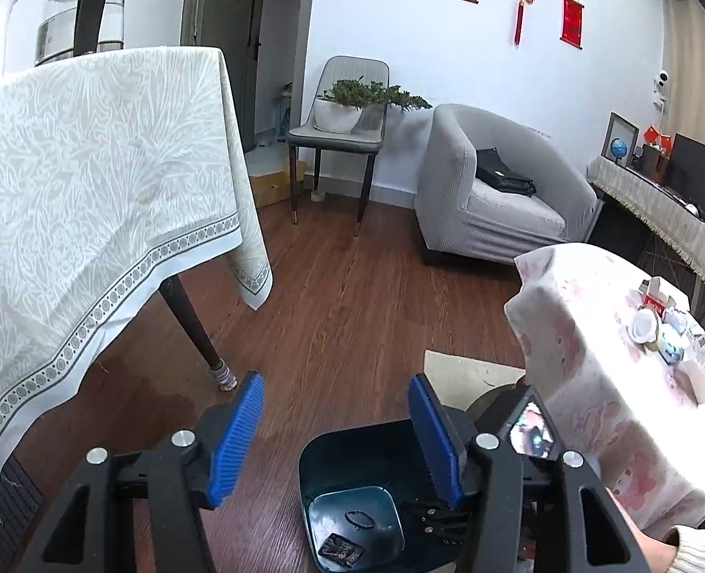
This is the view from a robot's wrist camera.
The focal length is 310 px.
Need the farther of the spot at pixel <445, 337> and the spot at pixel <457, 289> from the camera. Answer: The spot at pixel <457, 289>
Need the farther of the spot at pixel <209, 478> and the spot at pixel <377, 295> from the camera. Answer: The spot at pixel <377, 295>
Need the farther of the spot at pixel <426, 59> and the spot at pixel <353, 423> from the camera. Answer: The spot at pixel <426, 59>
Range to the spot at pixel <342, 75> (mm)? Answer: 1336 mm
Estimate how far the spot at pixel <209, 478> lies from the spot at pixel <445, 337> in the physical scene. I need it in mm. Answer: 971 mm
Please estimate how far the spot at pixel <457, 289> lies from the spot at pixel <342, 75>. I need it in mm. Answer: 1182 mm
